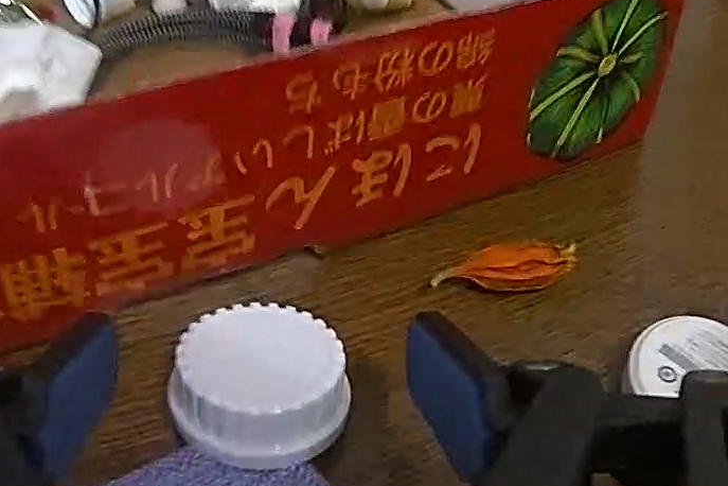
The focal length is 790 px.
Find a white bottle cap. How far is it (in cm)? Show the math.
Pixel: (261, 394)
Edges: (169, 386), (349, 386)
Span in pixels = 349 - 169 = 180 px
Physical span ≈ 3.8 cm
Distance from the camera = focal length · physical span / span in pixels = 790 · 3.8 / 180 = 16.7 cm
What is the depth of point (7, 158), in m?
0.154
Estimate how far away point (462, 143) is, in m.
0.211
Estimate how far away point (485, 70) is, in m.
0.197
